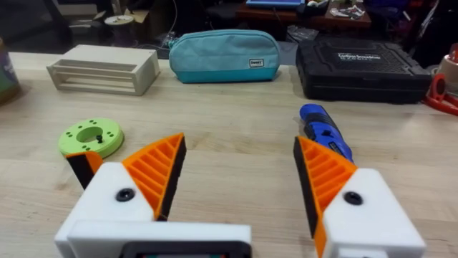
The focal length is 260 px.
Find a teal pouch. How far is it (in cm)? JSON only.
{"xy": [222, 56], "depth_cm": 55.2}
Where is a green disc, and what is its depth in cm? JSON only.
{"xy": [79, 140], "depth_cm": 40.7}
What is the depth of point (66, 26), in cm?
169.9
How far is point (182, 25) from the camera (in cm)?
309.4
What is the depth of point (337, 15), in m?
1.321
